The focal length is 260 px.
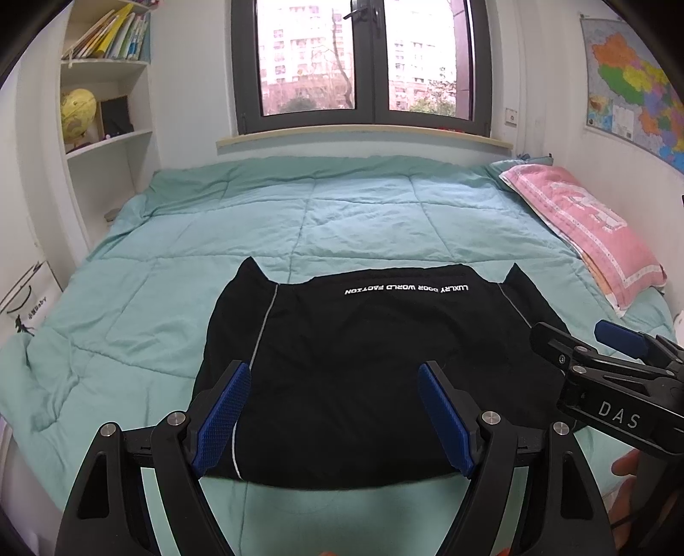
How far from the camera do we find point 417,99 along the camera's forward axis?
0.96 m

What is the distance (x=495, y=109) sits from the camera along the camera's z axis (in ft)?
2.97

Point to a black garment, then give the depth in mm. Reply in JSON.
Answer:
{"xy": [363, 363], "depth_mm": 334}

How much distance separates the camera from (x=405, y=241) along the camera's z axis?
62.7cm

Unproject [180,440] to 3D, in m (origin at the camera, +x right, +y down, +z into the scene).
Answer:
(-0.047, 0.045, 0.060)

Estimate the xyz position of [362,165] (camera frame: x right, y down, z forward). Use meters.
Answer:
(0.103, -0.509, 0.988)

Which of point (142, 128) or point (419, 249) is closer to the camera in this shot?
point (419, 249)

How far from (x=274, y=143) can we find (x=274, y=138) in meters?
0.02

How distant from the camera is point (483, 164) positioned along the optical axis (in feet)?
3.31

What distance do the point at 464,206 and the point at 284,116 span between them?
2.783 ft

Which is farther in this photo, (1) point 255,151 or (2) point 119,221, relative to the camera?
(1) point 255,151

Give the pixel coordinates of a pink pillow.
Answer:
(585,226)

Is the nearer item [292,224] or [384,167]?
[292,224]

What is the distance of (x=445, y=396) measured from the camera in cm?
8.4

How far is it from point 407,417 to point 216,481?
0.23 meters

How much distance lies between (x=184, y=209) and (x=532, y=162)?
141.6 centimetres

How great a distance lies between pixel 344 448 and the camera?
247 mm

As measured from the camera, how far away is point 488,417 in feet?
0.22

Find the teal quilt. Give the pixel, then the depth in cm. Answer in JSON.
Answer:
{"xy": [342, 223], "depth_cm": 71.1}

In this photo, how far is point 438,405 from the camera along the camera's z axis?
0.285ft
